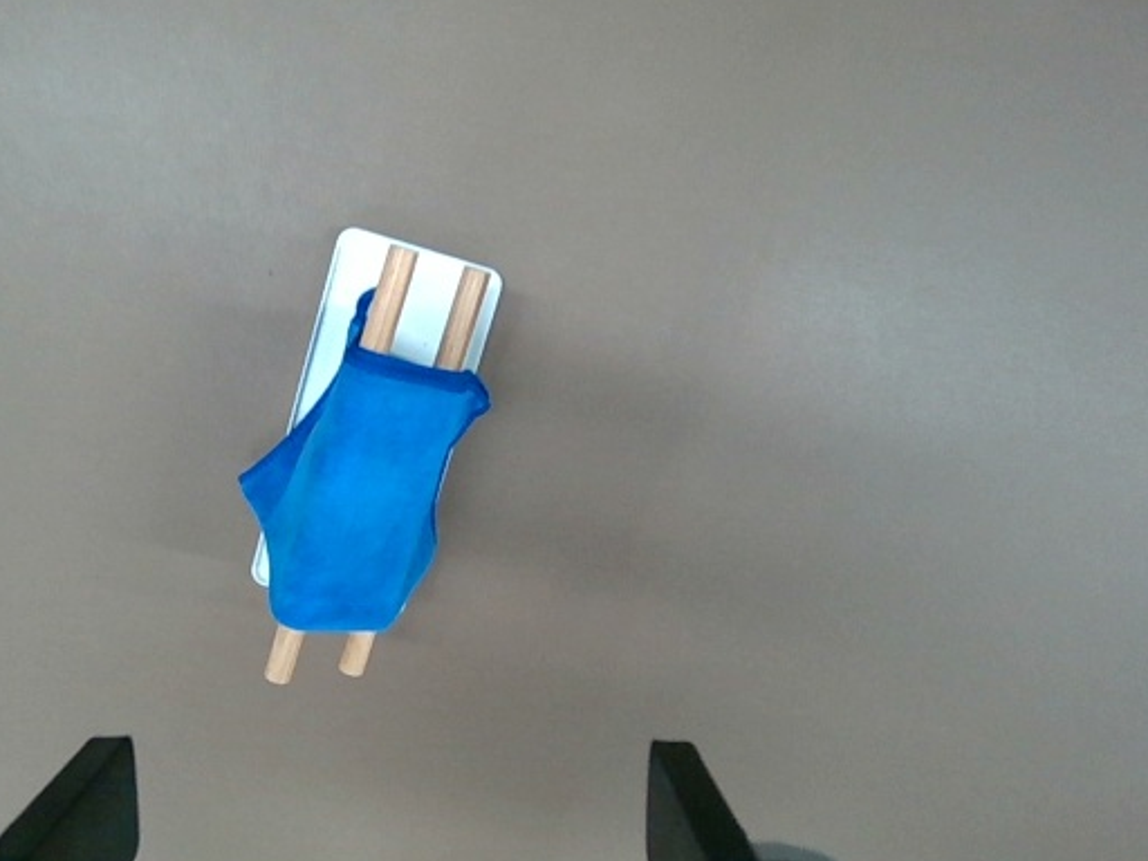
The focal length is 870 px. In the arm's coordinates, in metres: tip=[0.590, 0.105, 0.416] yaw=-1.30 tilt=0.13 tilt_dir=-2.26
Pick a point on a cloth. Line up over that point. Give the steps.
Cloth: pixel (341, 498)
Going straight down, the gripper lands at: (382, 476)
Offset right in the image ≈ -0.021 m
Offset up in the image ≈ -0.010 m
Image right, in the arm's axes = (cos(yaw), sin(yaw)) = (cos(-1.30), sin(-1.30)) = (0.267, -0.964)
Image up, in the arm's axes = (-sin(yaw), cos(yaw)) = (0.964, 0.267)
Move = offset right × image right + offset up × image up = -0.021 × (0.267, -0.964) + (-0.010) × (0.964, 0.267) = (-0.015, 0.018) m
New position = tip + move = (0.590, 0.105) + (-0.015, 0.018) = (0.575, 0.123) m
Distance to move = √((-0.015)² + 0.018²) = 0.023 m
Already lined up (within 0.02 m)? 0.023 ≥ 0.02, so no
